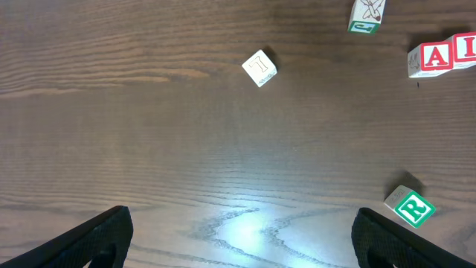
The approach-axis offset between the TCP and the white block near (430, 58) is 187 mm.
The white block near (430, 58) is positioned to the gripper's right.
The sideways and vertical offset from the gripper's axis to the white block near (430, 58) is 197 mm right and 34 mm up.
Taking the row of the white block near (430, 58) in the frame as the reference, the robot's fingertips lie below it.
